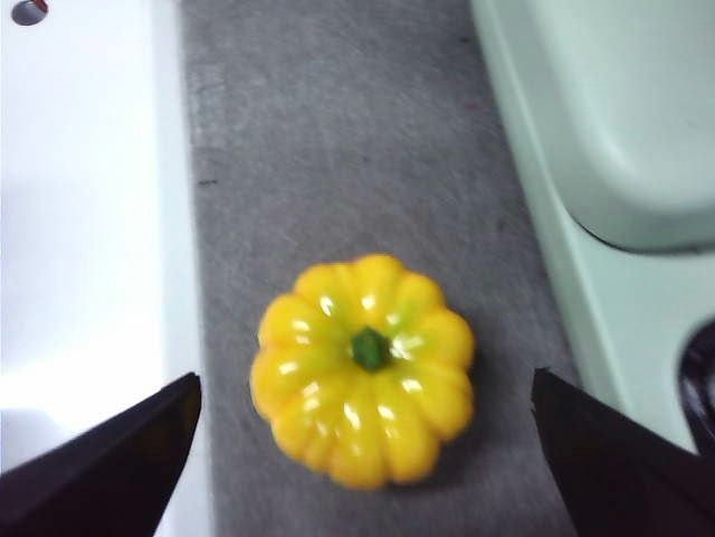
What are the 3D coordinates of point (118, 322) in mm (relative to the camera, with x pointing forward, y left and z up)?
(223, 109, -25)

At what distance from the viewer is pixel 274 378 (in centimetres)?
16.5

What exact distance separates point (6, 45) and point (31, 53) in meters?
0.02

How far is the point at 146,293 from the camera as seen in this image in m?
0.23

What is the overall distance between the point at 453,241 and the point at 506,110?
0.06 metres

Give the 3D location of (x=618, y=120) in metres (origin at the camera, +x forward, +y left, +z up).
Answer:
(0.155, -0.077, 0.045)

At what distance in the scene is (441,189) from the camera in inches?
9.62

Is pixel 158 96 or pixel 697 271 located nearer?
pixel 697 271

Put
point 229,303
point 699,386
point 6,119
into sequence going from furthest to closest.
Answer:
point 6,119 > point 229,303 > point 699,386

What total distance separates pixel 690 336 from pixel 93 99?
11.35 inches

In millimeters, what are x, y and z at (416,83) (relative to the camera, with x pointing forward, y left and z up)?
(266, -26, 96)

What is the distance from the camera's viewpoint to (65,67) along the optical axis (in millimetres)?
271

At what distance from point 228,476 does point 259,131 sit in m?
0.16

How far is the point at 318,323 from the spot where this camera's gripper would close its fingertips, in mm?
53

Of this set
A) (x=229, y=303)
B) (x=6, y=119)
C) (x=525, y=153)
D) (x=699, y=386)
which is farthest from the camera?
(x=6, y=119)

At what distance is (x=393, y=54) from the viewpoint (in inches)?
10.71

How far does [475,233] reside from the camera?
23.6cm

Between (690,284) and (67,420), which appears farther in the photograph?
(67,420)

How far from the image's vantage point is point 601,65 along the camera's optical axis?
0.16 metres

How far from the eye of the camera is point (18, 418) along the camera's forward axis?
0.21 meters

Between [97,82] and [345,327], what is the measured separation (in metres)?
0.20

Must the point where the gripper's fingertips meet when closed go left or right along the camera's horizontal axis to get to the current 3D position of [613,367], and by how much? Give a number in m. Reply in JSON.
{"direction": "right", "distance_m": 0.078}

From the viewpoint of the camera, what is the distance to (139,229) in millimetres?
239

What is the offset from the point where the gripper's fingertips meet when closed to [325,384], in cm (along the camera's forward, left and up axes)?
(4.0, 1.4, -0.8)

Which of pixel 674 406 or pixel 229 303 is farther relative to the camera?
pixel 229 303

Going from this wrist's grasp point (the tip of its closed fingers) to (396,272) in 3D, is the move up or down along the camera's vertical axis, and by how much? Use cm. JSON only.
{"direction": "up", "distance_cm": 2.8}

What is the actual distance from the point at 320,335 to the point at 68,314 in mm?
129
